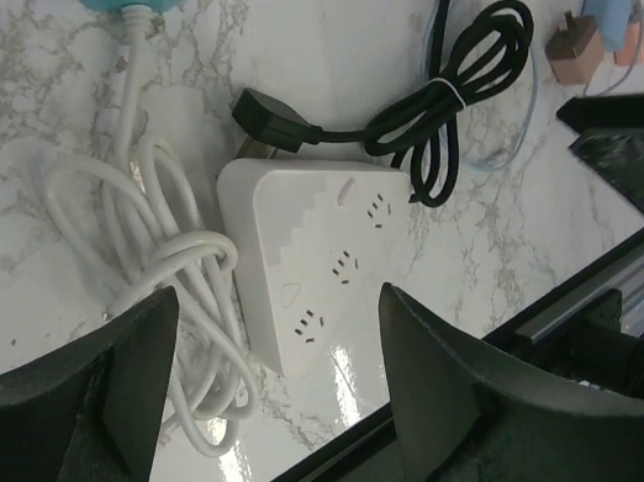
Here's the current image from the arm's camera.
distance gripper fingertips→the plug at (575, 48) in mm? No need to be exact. around 398 mm
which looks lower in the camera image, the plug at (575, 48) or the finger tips the finger tips
